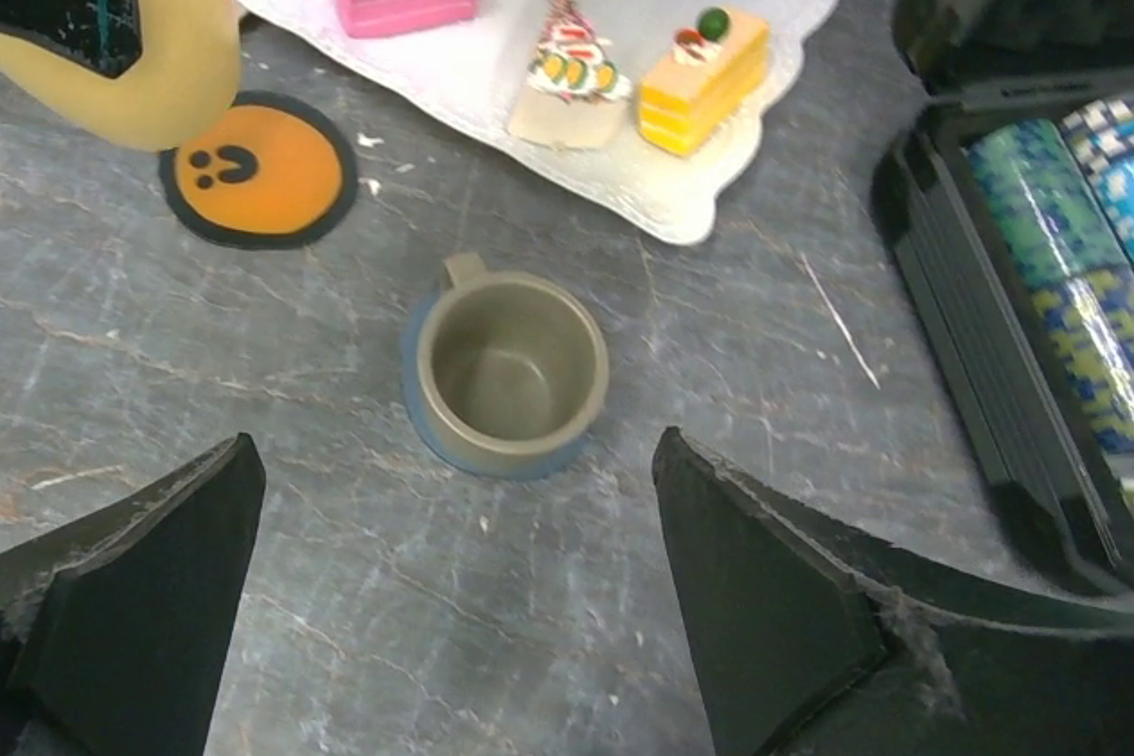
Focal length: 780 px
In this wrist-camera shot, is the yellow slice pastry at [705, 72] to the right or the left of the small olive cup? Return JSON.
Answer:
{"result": "right"}
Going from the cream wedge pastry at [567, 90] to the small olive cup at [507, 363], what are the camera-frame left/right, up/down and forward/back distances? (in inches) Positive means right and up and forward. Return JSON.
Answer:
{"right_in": -1.0, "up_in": -4.6, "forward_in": -0.2}
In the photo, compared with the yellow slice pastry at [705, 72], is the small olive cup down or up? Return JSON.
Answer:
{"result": "down"}
